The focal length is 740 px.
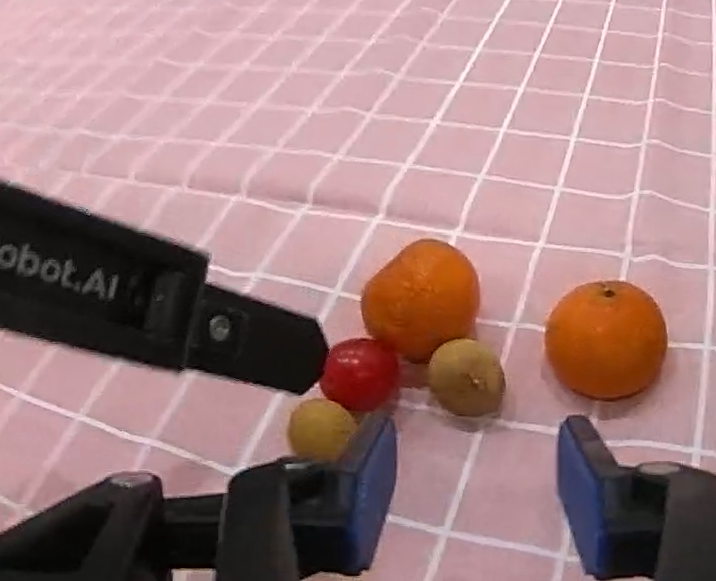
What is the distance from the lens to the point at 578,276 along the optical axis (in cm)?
30.3

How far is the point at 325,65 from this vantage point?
0.475 metres

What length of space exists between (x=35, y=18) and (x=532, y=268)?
585mm

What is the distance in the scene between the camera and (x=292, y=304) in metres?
0.318

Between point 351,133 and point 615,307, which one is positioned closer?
point 615,307

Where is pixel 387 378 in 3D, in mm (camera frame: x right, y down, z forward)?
(10, 31, 260)

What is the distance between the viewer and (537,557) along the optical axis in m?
0.220

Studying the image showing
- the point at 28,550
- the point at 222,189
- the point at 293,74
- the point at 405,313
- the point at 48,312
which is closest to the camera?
the point at 28,550

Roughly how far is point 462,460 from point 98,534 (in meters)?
0.183

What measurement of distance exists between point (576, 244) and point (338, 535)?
9.84 inches

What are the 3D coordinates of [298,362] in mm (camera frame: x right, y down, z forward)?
(-13, 16, 163)

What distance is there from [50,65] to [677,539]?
23.64 inches

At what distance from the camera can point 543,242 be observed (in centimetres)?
32.2

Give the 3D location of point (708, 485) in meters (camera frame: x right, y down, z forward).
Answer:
(0.045, 0.026, 0.088)

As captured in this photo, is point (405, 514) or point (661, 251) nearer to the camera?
point (405, 514)

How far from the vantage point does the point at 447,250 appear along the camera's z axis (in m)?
0.273

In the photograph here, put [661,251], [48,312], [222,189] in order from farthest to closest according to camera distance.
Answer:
[222,189]
[661,251]
[48,312]

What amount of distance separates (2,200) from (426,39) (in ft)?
1.412

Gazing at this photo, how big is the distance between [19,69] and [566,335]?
1.695ft

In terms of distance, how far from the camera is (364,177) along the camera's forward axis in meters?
0.374

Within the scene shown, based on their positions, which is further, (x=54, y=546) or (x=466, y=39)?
(x=466, y=39)

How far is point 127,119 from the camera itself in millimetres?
465

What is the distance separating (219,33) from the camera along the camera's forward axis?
0.545 metres
